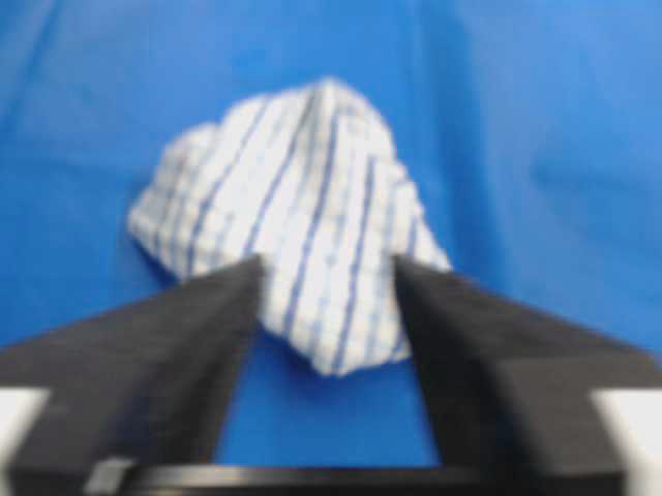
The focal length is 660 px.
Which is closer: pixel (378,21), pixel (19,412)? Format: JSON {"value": "pixel (19,412)"}
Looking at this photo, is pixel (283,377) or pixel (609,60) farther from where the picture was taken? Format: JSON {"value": "pixel (609,60)"}
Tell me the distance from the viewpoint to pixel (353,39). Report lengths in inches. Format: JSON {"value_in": 19.5}
